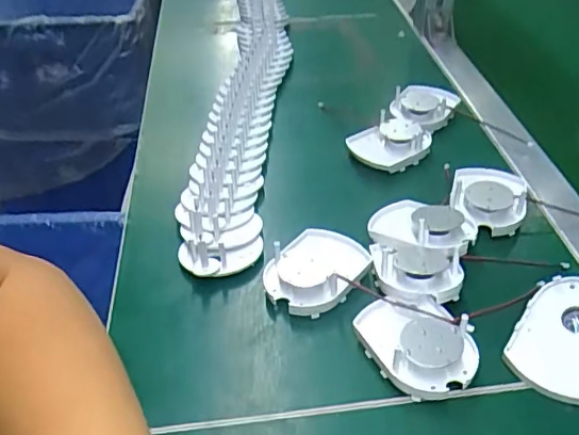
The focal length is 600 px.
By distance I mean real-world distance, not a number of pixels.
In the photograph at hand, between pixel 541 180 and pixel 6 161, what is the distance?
1.319m

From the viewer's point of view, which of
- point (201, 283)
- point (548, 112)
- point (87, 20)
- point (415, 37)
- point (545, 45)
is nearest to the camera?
point (201, 283)

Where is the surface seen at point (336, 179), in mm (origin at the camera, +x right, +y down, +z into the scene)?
(43, -34, 545)

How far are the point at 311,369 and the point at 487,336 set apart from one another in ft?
0.381

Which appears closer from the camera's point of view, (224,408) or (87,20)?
(224,408)

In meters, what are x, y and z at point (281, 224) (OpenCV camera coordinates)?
(-0.007, 0.006, 0.506)

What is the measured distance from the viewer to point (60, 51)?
1275 millimetres

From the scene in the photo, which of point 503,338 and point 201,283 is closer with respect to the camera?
point 503,338

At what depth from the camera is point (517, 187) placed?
19.27 inches

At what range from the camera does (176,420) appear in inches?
14.06

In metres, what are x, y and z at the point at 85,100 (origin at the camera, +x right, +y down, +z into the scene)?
(-0.455, -0.260, 1.358)

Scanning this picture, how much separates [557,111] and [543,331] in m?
1.276

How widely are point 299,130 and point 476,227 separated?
0.228 metres

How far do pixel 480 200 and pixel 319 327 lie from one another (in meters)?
0.169

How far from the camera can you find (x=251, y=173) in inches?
21.53

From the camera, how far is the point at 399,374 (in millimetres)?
360

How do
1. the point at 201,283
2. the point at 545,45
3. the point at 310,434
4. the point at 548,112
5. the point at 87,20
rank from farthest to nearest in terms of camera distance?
1. the point at 548,112
2. the point at 545,45
3. the point at 87,20
4. the point at 201,283
5. the point at 310,434

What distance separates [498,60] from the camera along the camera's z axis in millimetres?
1360

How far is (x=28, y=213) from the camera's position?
76.5 centimetres

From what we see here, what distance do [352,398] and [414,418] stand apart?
0.127 feet

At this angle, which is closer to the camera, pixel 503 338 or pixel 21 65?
pixel 503 338

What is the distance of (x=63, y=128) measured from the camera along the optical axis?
56.06 inches

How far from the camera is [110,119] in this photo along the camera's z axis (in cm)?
139.6
